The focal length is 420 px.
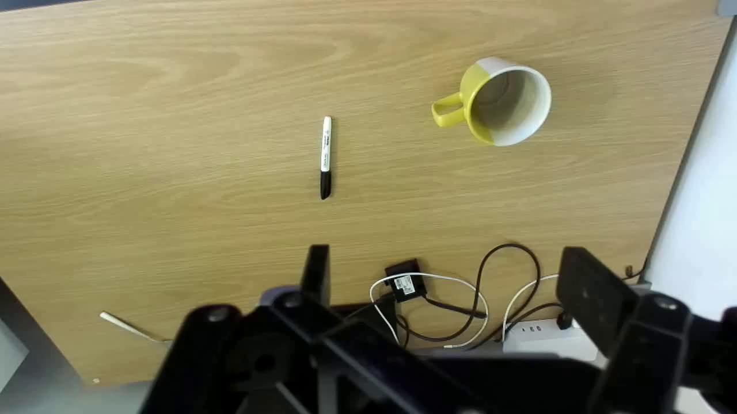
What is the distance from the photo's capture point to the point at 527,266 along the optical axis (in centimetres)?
79.7

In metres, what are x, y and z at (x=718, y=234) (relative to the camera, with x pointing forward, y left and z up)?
(0.655, -0.541, -0.039)

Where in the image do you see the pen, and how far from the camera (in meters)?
(326,153), 0.633 meters

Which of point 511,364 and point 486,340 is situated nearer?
point 511,364

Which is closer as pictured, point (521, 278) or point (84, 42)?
point (84, 42)

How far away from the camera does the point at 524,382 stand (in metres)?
0.09

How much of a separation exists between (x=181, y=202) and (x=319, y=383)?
0.65 meters

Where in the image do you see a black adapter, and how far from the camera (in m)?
(405, 282), 0.775 m

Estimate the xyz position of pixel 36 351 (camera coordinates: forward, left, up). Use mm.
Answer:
(1034, 814, -349)

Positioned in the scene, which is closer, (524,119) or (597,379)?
(597,379)

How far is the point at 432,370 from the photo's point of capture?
0.08 meters

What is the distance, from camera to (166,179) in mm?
653

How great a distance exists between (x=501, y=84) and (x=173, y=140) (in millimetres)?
475

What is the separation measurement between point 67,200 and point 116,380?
1.660 feet

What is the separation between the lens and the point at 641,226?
75.4cm

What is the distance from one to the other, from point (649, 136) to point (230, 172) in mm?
648

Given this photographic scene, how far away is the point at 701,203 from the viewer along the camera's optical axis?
0.67m

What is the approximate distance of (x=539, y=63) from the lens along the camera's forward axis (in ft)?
1.90

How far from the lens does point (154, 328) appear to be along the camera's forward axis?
0.86 m
